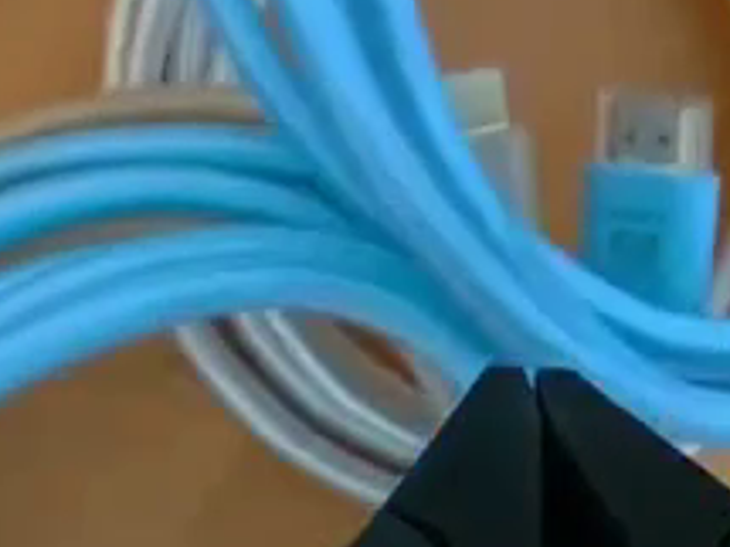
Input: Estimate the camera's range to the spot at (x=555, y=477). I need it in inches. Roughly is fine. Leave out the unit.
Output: 3
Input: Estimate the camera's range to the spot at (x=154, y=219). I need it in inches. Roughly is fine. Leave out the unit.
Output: 6
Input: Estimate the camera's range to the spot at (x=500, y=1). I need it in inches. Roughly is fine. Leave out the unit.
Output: 8
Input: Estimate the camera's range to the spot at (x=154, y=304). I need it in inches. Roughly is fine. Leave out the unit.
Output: 5
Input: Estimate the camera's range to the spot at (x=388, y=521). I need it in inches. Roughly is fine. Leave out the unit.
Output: 3
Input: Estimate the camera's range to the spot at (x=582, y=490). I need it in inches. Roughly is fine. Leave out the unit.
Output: 3
